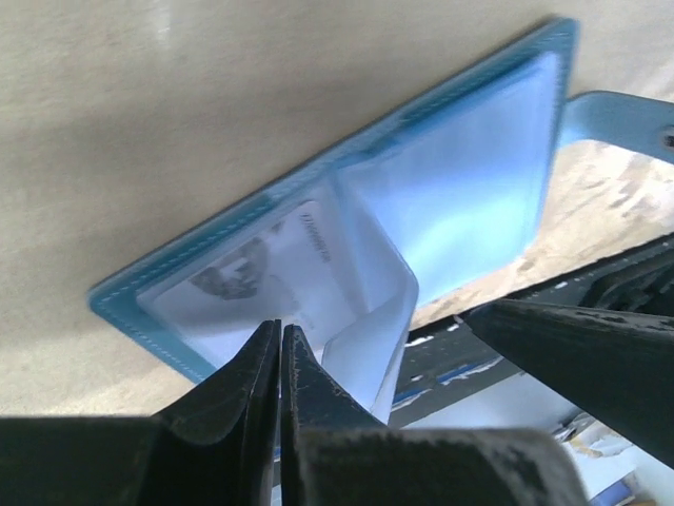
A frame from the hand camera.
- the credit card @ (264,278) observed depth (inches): 5.5
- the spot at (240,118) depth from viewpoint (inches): 4.2
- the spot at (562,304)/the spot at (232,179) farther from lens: spot at (562,304)
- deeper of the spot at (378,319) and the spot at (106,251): spot at (378,319)
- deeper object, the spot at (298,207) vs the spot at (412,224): spot at (412,224)
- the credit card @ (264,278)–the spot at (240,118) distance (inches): 2.0
